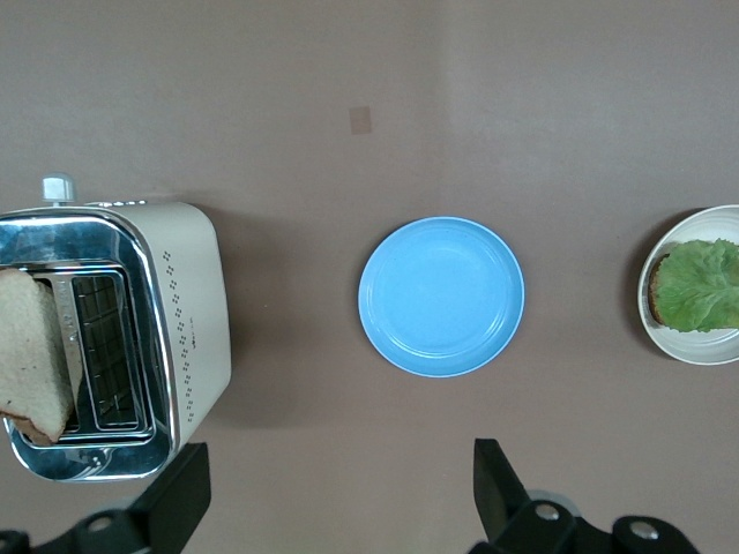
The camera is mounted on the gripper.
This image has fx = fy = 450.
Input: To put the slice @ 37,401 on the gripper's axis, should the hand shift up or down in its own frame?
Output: down
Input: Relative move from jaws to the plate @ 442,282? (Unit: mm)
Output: right: 95, up: 28, forward: 387
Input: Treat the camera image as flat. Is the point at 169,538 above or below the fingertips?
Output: Below
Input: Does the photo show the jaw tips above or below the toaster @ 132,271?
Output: Below
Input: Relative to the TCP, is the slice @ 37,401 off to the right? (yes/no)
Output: No
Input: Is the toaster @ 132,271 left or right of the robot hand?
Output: left
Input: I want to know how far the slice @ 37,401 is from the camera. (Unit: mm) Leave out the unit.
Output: 366
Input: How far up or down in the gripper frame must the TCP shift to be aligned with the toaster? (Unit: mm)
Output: up: 53
